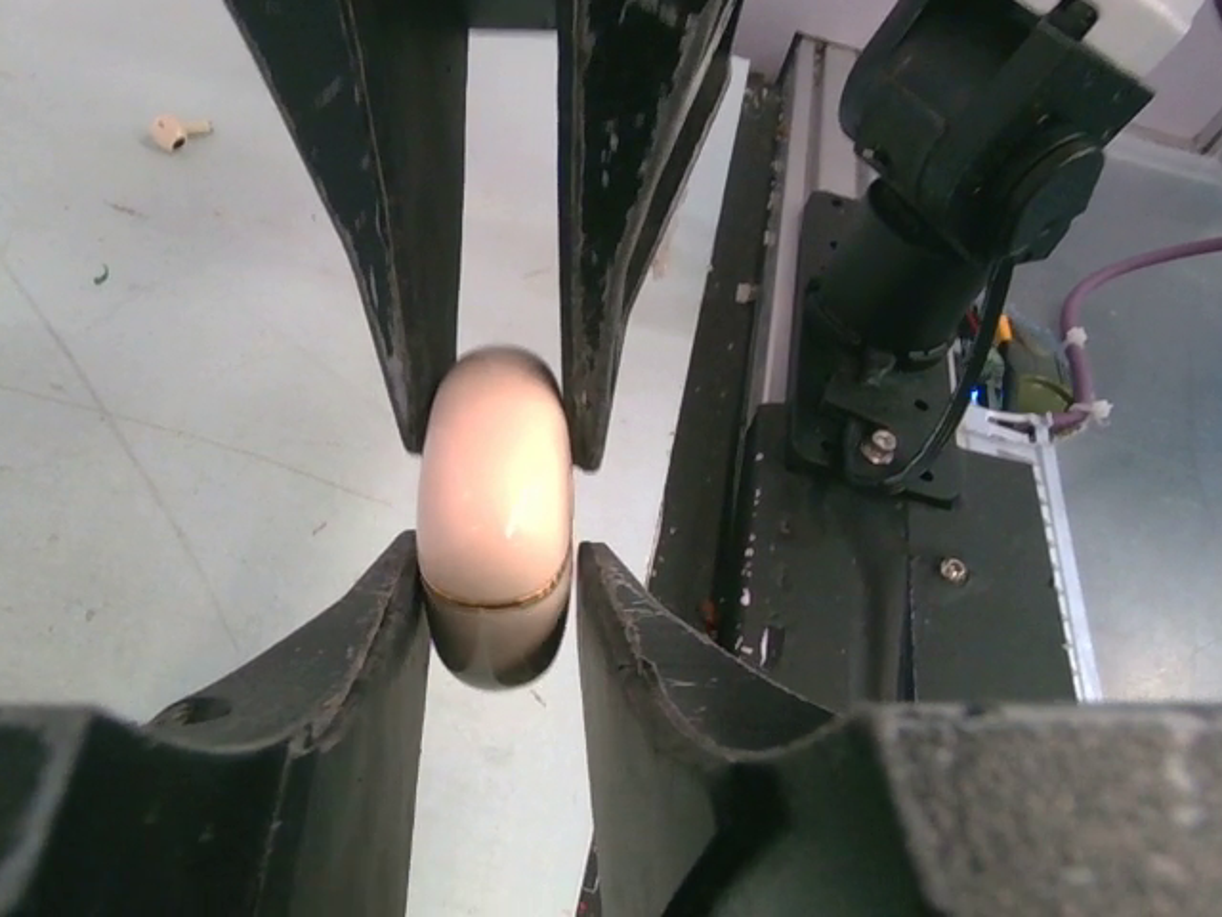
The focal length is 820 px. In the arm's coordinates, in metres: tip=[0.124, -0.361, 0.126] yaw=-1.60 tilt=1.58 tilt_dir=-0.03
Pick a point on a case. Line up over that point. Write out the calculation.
Case: at (495, 497)
Going straight down, the gripper lands at: (503, 557)
Error right in the picture ≈ -0.006 m
Error up in the picture ≈ -0.013 m, ignoring height (the point only appears above the landing spot because of the viewpoint)
Picture right, in the arm's axes = (cos(yaw), sin(yaw)) = (cos(-1.60), sin(-1.60)) = (-0.029, -1.000)
Picture up, in the arm's axes = (-sin(yaw), cos(yaw)) = (1.000, -0.029)
Move = error right × picture right + error up × picture up = -0.006 × (-0.029, -1.000) + (-0.013) × (1.000, -0.029) = (-0.013, 0.006) m
Target = tip + move = (0.124, -0.361) + (-0.013, 0.006) = (0.111, -0.355) m
Length of the move = √((-0.013)² + 0.006²) = 0.014 m
Lined up to begin with (within 0.02 m)? 0.014 < 0.02, so yes
